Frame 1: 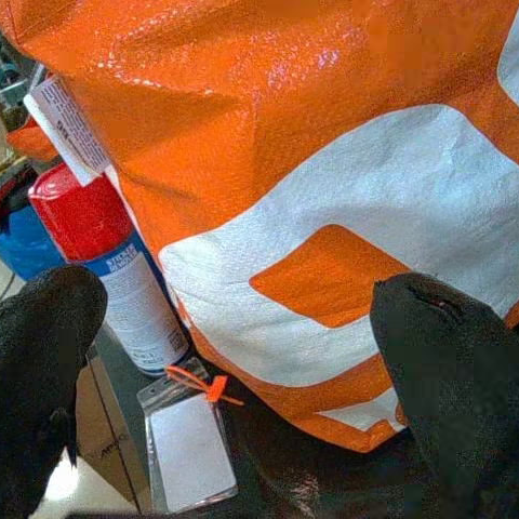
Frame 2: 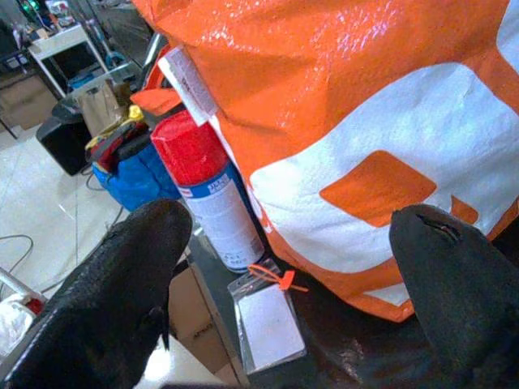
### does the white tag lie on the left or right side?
left

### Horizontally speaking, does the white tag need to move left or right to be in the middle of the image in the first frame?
right

